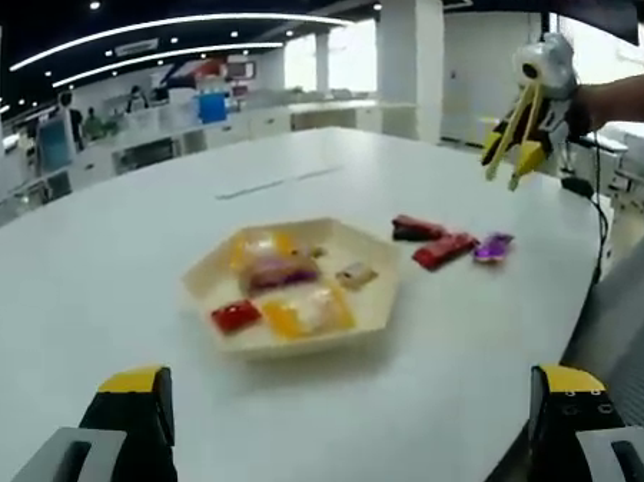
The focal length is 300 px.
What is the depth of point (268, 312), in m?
0.254
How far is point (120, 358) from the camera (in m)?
0.204
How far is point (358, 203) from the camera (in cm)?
51.5
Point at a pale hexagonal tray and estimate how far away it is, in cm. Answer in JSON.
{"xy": [211, 281], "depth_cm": 29.2}
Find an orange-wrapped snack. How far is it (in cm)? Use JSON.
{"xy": [318, 312], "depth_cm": 23.9}
